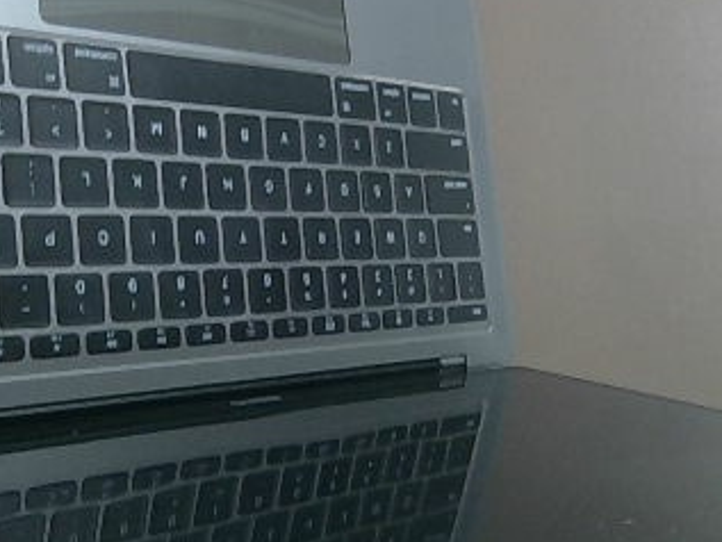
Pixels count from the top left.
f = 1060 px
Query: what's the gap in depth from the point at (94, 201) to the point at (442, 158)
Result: 4.9 inches
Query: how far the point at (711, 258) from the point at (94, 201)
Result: 16.1 inches
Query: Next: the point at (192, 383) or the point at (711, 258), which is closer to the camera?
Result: the point at (192, 383)
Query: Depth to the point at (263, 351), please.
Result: 14.8 inches
